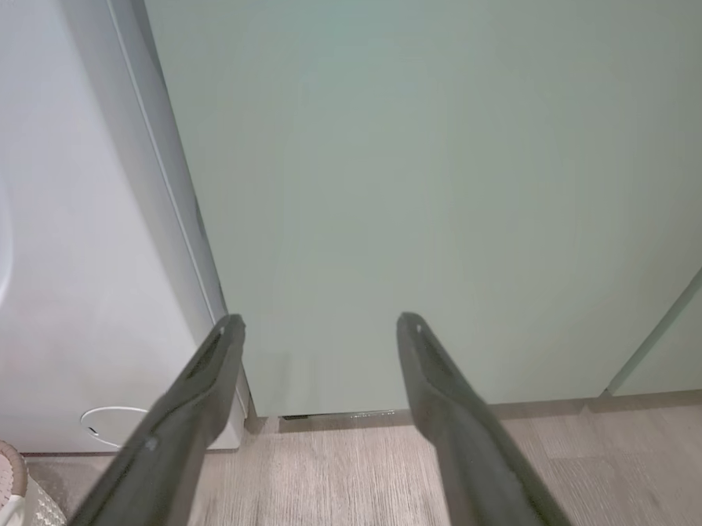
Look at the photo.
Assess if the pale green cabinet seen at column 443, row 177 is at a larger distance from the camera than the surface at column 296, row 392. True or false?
false
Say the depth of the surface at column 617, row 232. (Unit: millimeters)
about 322 mm
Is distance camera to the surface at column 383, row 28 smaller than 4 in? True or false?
false
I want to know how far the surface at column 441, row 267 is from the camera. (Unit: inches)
about 12.7 in
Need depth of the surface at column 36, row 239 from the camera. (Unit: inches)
about 9.8 in
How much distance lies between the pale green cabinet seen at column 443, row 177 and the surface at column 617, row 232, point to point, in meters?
about 0.160 m
